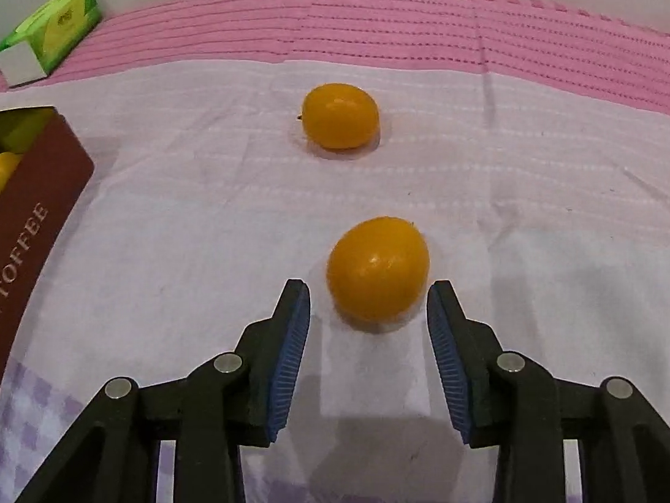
How broad is the orange located at x=377, y=264? Answer in a sentence.

The breadth of the orange located at x=377, y=264 is about 36 mm.

What's the depth of the cloth located at x=616, y=194 in this frame? Answer in a sentence.

Looking through the camera, the cloth located at x=616, y=194 is about 176 mm away.

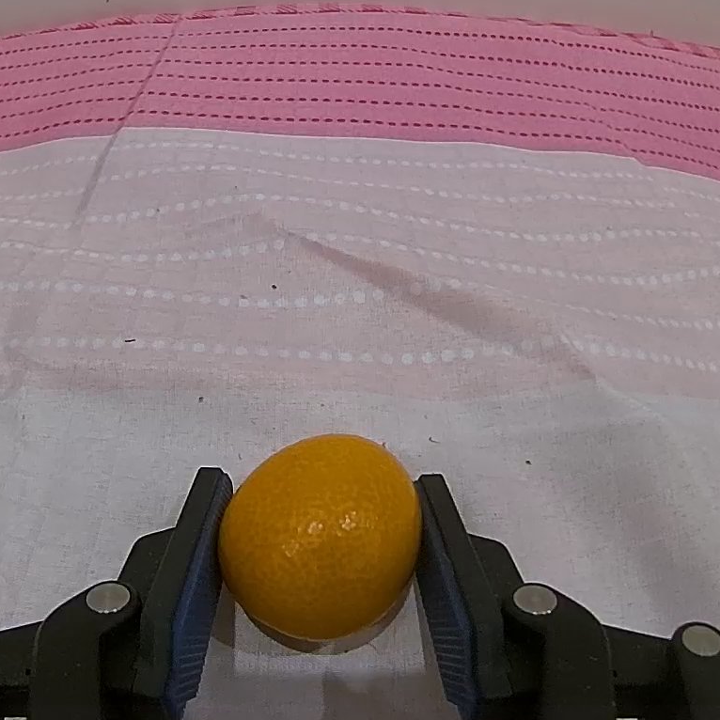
What's the depth of the orange in this frame? Answer in a sentence.

Looking through the camera, the orange is about 96 mm away.

